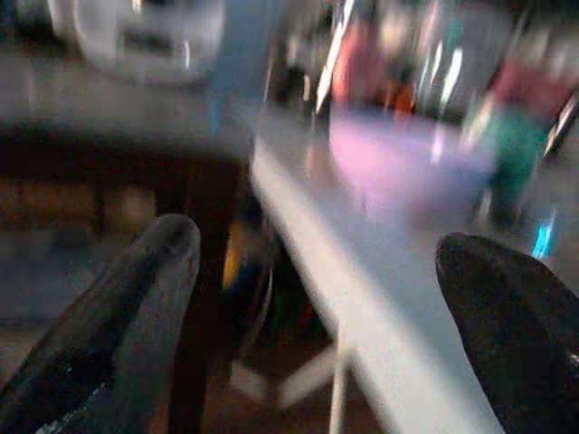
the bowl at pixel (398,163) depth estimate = 0.264 metres.
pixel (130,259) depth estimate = 0.073 metres.
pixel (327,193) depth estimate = 0.318 metres.
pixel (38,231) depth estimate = 0.905 metres.
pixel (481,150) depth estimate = 0.327 metres.
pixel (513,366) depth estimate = 0.069 metres.
